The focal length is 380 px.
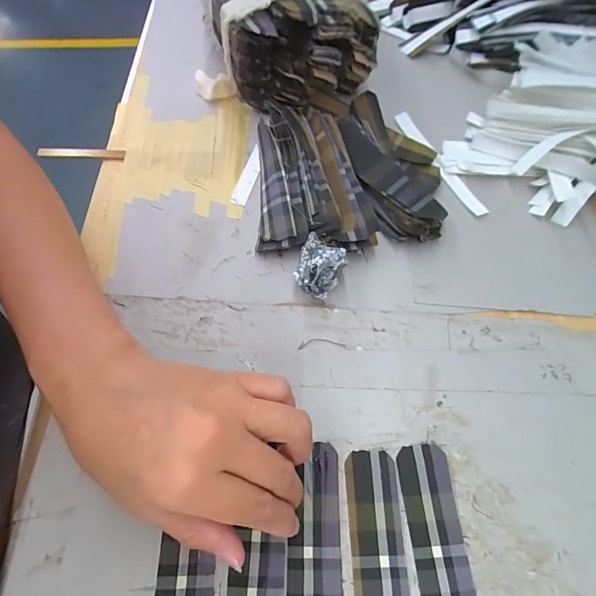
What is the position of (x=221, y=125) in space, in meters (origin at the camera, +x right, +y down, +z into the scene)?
(-0.077, -0.174, 0.380)

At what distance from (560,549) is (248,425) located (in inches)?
8.19

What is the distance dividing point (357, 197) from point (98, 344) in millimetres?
229

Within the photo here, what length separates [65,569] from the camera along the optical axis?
214 millimetres

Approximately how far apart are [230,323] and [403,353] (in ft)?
0.435

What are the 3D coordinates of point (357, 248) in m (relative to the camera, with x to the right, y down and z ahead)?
(0.048, -0.041, 0.308)

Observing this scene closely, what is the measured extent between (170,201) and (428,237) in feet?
0.740

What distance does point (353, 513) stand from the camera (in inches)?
9.25

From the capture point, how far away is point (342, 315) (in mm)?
295

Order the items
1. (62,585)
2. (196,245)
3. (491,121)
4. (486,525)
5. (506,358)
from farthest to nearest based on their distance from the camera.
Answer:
(491,121)
(196,245)
(506,358)
(486,525)
(62,585)

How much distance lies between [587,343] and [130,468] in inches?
12.78

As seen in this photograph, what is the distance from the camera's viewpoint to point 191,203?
0.339 m

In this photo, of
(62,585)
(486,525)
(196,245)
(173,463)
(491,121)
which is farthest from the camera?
(491,121)

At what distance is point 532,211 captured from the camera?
347mm

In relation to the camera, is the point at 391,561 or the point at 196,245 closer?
the point at 391,561

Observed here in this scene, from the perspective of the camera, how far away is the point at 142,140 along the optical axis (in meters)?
0.364

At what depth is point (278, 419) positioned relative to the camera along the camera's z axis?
0.195 metres

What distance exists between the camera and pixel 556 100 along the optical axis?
14.16 inches

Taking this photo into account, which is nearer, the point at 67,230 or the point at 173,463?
the point at 173,463

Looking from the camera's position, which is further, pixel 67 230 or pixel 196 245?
pixel 196 245

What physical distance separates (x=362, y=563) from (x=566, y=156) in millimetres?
371

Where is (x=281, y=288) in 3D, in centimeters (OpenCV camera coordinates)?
(-1.4, -0.7, 30.4)

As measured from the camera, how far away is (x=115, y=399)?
0.603 feet
